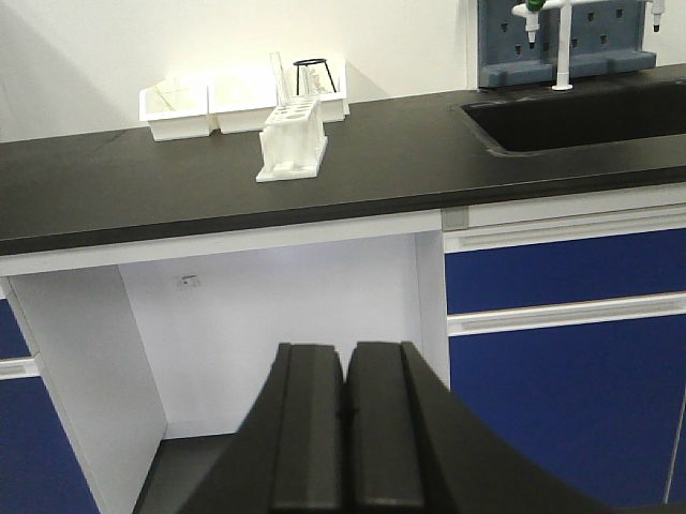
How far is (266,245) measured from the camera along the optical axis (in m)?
0.755

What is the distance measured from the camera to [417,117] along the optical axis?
1.139 m

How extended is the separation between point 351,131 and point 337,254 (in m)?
0.262

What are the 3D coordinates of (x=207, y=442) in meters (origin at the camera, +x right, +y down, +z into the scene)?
(-0.338, 0.506, 1.323)

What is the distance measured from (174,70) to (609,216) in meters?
1.089

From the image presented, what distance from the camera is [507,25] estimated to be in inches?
50.92

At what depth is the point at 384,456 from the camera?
8.1 cm

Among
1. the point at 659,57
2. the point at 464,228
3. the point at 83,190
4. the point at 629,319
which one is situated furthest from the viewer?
the point at 659,57

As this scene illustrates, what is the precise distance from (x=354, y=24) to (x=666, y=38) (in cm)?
79.0

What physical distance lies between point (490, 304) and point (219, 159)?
0.565 m

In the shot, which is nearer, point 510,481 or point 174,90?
point 510,481

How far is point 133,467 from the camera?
115.8 cm

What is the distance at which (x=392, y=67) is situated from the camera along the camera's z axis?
1357 millimetres

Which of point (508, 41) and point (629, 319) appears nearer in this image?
point (629, 319)

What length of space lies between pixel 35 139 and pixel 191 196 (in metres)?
0.859

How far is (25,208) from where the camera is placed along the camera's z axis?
0.866 m

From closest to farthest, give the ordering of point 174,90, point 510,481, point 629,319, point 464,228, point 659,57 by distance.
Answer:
point 510,481, point 464,228, point 629,319, point 174,90, point 659,57

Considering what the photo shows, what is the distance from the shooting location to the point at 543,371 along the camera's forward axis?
2.790 ft

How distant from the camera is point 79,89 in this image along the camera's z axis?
4.541ft

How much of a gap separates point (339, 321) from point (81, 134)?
0.862 m

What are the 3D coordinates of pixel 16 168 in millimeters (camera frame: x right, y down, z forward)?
(-693, -150, 1133)

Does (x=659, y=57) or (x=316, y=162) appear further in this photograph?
(x=659, y=57)

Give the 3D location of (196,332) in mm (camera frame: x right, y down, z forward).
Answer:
(-338, 215, 1223)
